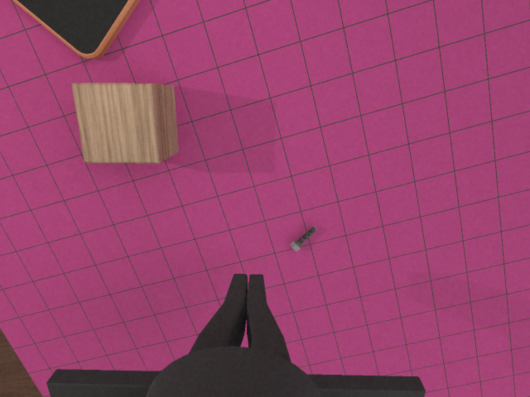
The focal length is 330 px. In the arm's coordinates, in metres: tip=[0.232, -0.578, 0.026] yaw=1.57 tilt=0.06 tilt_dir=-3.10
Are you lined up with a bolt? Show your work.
Bolt: pixel (301, 240)
Spot straight below the gripper: (254, 237)
Gap right in the image ~ 0.031 m
Gap up in the image ~ 0.000 m
Image right, in the arm's axes = (cos(yaw), sin(yaw)) = (cos(1.57), sin(1.57)) = (0.001, 1.000)
Image up, in the arm's axes = (-sin(yaw), cos(yaw)) = (-1.000, 0.001)
Move = gap right * image right + gap up * image up = 0.031 * (0.001, 1.000) + 0.000 * (-1.000, 0.001) = (0.000, 0.031) m
Goal = tip + move = (0.232, -0.578) + (0.000, 0.031) = (0.232, -0.547) m
Length of the move = sqrt(0.000**2 + 0.031**2) = 0.031 m
Lined up (within 0.02 m)? 0.031 >= 0.02, so no
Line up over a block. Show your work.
Block: pixel (126, 121)
Spot straight below the gripper: (254, 237)
Gap right in the image ~ -0.062 m
Gap up in the image ~ 0.079 m
Image right, in the arm's axes = (cos(yaw), sin(yaw)) = (cos(1.57), sin(1.57)) = (0.001, 1.000)
Image up, in the arm's axes = (-sin(yaw), cos(yaw)) = (-1.000, 0.001)
Move = gap right * image right + gap up * image up = -0.062 * (0.001, 1.000) + 0.079 * (-1.000, 0.001) = (-0.079, -0.062) m
Goal = tip + move = (0.232, -0.578) + (-0.079, -0.062) = (0.153, -0.640) m
Length of the move = sqrt((-0.079)**2 + (-0.062)**2) = 0.100 m
Lined up before the move (within 0.02 m)? 0.100 >= 0.02, so no
